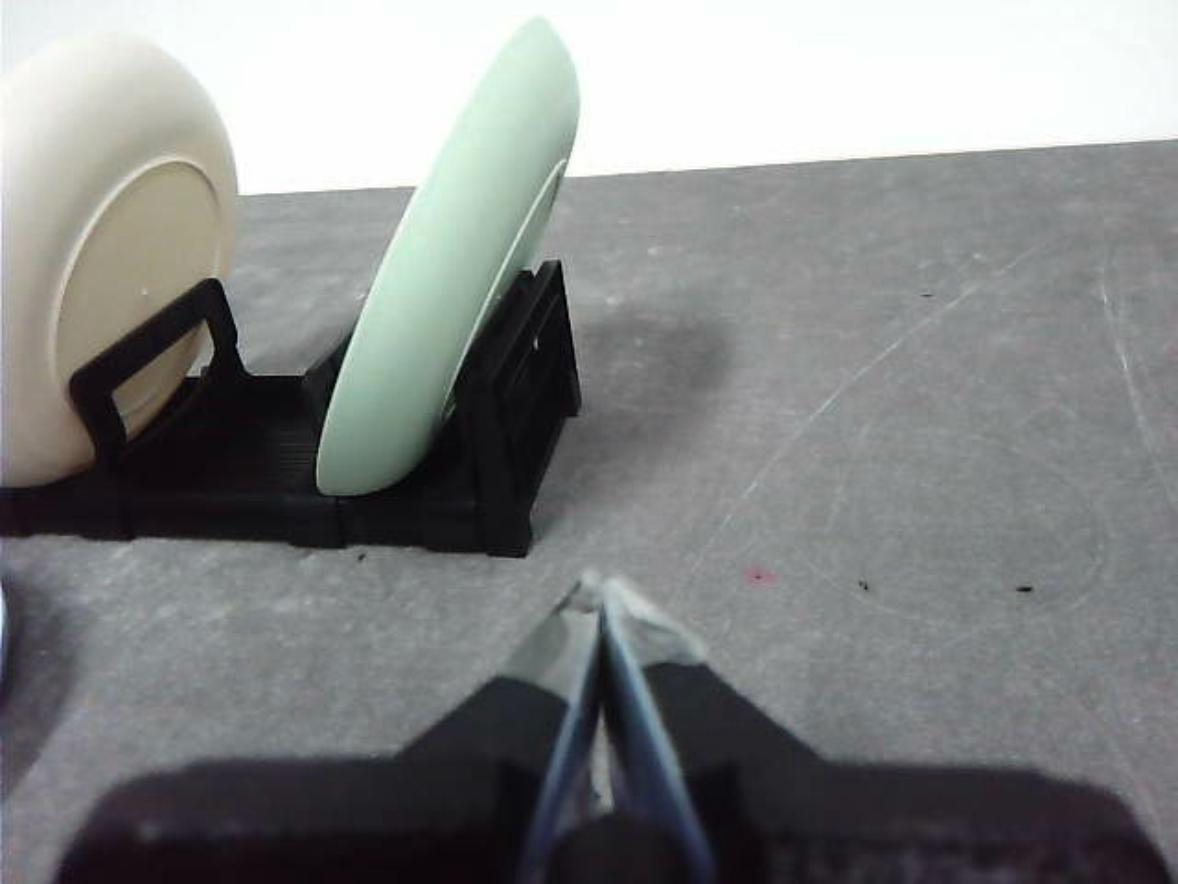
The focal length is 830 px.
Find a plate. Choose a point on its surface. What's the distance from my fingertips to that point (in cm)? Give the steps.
Where the fingertips would meet: pixel (602, 599), depth ≈ 13.4 cm
Plate: pixel (468, 234), depth ≈ 24.9 cm
Forward = object depth - fingertip depth = 24.9 - 13.4 = 11.5 cm
Right of the fingertips ≈ -4.0 cm
Down from the fingertips ≈ -8.7 cm
Distance = sqrt(forward^2 + right^2 + down^2) = sqrt(11.5^2 + (-4.0)^2 + (-8.7)^2) = 15.0 cm
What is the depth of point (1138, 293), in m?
0.455
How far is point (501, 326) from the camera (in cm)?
31.4
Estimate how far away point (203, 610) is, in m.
0.323
